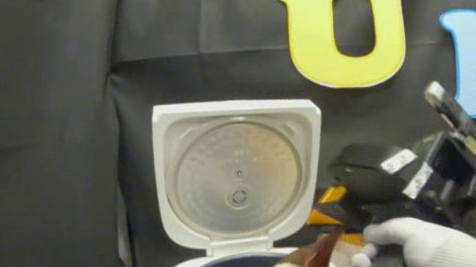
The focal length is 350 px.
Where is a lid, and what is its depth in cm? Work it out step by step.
Position in the image: (233, 145)
Edge pixels: (155, 180), (316, 173)
Apparent span = √((316 − 155)² + (180 − 173)²) = 161 px
Physical span ≈ 25.3 cm
Distance = focal length × physical span ÷ apparent span = 350 × 25.3 ÷ 161 = 55.0 cm
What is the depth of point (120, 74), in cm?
100.0
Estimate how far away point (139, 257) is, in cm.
103.9
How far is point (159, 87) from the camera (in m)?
0.974
